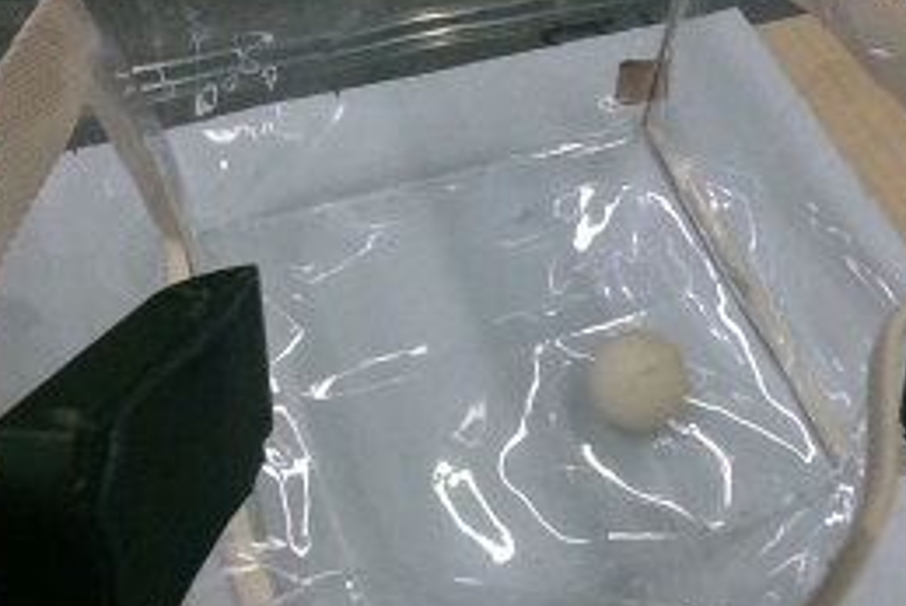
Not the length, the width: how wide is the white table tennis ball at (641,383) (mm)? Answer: My estimate is 42 mm.
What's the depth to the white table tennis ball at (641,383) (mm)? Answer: Around 325 mm.
